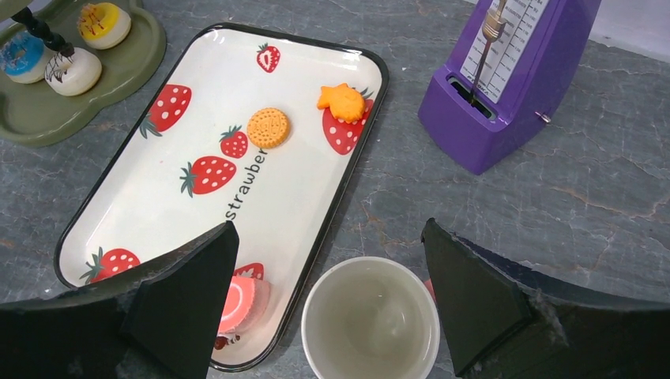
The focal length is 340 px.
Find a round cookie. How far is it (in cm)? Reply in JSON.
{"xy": [269, 126], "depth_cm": 37.2}
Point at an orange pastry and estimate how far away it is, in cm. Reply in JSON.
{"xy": [340, 98], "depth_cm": 36.3}
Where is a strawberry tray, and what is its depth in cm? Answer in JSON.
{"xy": [189, 178], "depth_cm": 37.6}
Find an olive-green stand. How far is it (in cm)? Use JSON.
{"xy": [43, 116], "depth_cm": 43.8}
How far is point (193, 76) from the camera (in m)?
0.429
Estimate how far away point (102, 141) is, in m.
0.420
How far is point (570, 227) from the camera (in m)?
0.298
